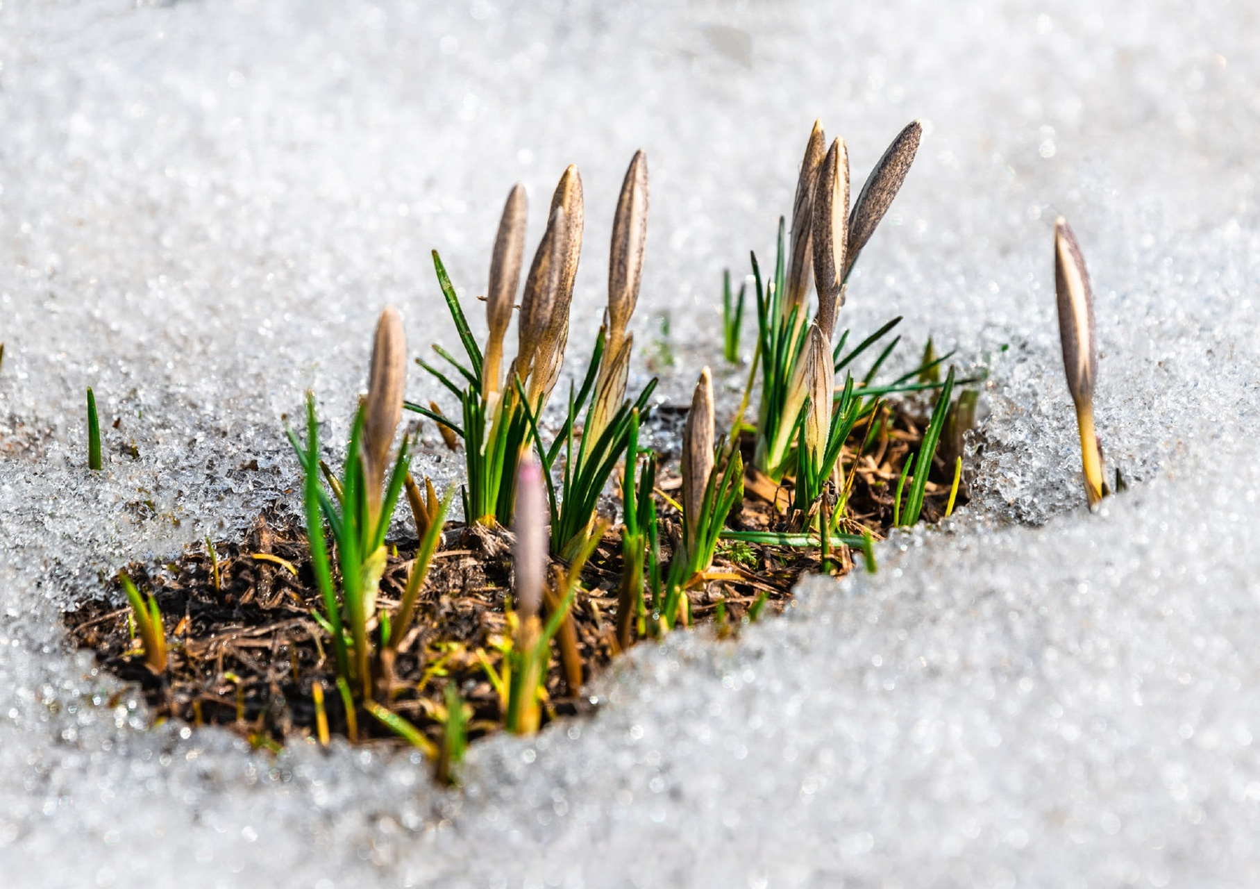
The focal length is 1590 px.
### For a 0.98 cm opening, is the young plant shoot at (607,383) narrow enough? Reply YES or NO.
NO

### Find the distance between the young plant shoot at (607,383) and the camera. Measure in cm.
29.9 cm

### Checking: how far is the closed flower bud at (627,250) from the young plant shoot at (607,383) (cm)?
2.7 cm

